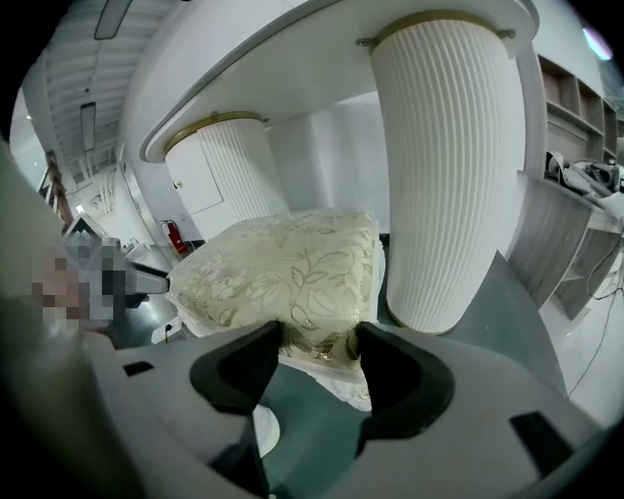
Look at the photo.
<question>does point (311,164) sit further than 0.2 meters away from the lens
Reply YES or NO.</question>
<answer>YES.</answer>
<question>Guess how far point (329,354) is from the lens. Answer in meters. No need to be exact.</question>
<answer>0.10 meters.</answer>
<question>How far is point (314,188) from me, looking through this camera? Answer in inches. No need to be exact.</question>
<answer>Its depth is about 24 inches.</answer>
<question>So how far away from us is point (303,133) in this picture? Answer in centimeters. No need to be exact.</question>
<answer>Estimated at 47 centimeters.</answer>
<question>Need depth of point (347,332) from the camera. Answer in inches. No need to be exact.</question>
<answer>Approximately 4 inches.</answer>
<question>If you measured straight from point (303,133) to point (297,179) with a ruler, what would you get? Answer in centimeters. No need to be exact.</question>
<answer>Looks like 18 centimeters.</answer>
